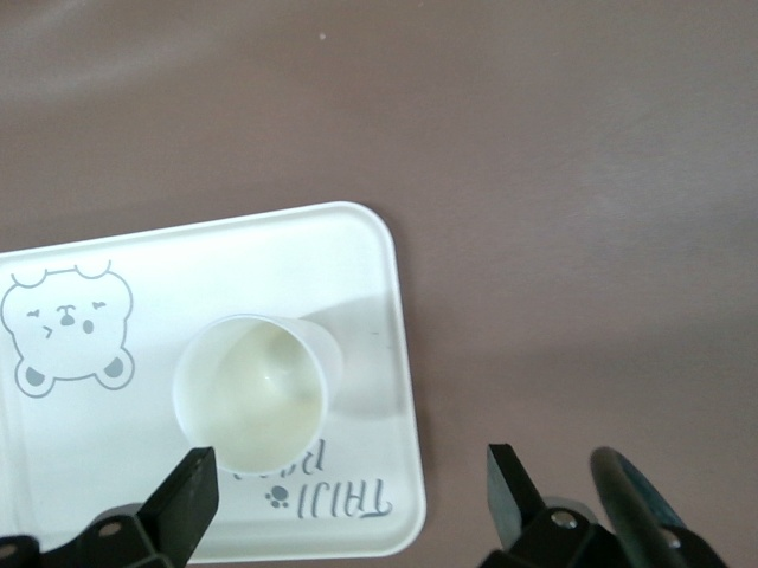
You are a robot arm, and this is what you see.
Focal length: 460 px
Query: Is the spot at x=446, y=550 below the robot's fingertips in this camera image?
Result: Yes
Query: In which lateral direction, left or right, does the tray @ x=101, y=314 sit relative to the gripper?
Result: Left
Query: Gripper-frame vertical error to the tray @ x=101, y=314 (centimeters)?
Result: 2.2 cm up
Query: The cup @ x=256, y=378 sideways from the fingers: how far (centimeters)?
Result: 7.0 cm to the left
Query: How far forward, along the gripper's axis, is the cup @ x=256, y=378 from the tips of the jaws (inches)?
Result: 5.3 in
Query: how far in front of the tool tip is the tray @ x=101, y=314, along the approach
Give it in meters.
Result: 0.161 m
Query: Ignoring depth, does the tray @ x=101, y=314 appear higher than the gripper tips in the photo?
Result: Yes
